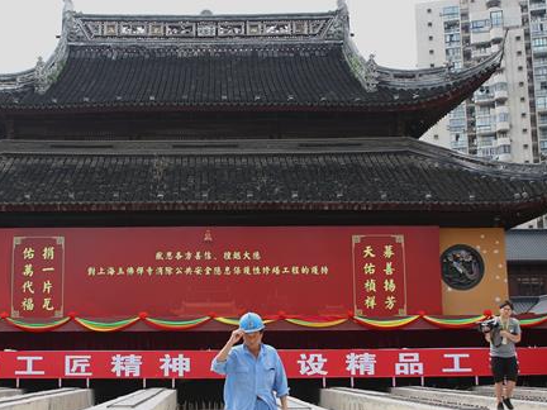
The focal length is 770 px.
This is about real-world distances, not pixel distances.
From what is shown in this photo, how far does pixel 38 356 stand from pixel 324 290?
25.6ft

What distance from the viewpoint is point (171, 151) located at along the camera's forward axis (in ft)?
74.2

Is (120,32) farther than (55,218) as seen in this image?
Yes

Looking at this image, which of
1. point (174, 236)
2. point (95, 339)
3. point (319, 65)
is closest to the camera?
point (95, 339)

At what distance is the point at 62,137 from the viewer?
2264 centimetres

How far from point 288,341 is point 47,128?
10076mm

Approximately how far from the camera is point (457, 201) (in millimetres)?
20532

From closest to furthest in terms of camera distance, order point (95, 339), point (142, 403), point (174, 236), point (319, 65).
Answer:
point (142, 403)
point (95, 339)
point (174, 236)
point (319, 65)

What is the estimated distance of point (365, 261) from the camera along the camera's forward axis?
21.1 m

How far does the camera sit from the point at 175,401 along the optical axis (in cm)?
1677

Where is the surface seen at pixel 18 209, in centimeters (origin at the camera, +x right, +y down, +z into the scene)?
(-664, 10, 1954)

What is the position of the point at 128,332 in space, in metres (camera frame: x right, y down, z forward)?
(-3.41, 2.99, 17.73)

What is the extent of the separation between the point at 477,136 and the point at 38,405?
216 feet

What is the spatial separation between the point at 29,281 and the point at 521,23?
212 feet

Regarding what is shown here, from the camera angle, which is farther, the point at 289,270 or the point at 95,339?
the point at 289,270

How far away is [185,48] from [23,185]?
8.00 meters

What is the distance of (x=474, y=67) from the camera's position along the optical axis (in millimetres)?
23154

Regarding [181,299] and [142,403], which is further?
[181,299]

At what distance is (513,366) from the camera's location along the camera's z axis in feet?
35.8

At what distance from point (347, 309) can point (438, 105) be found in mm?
6749

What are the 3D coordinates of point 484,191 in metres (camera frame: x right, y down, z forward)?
(5.61, -0.33, 21.26)

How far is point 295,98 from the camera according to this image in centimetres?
2237

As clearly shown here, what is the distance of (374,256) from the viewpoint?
2113 cm
